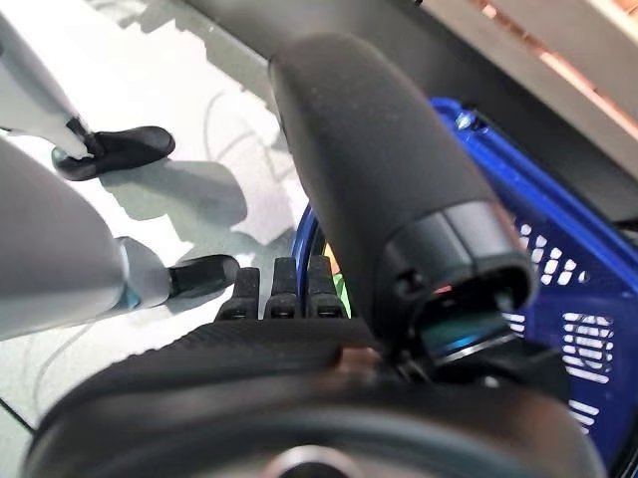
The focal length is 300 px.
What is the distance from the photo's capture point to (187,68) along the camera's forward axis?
60.5cm

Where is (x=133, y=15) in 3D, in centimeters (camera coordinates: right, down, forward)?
(-35.5, -42.9, 59.4)

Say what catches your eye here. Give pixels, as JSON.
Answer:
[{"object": "blue handle", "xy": [303, 234]}]

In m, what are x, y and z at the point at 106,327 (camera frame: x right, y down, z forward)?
(-0.360, 0.164, 0.526)

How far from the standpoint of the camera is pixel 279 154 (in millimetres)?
629

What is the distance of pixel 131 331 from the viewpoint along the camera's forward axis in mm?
535

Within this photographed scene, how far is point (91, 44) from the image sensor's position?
0.570 m

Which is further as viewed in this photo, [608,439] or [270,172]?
[270,172]

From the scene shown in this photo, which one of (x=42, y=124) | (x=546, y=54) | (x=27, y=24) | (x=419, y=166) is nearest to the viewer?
(x=419, y=166)

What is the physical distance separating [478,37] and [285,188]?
0.407 meters

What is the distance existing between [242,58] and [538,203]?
0.598 metres

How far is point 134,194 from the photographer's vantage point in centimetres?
55.7

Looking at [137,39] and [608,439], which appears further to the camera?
[137,39]

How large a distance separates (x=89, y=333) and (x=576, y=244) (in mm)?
743

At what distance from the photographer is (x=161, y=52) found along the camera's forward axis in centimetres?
59.7

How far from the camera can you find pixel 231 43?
2.074ft

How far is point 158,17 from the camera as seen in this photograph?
60.4cm

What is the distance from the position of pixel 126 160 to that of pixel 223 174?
0.539 feet
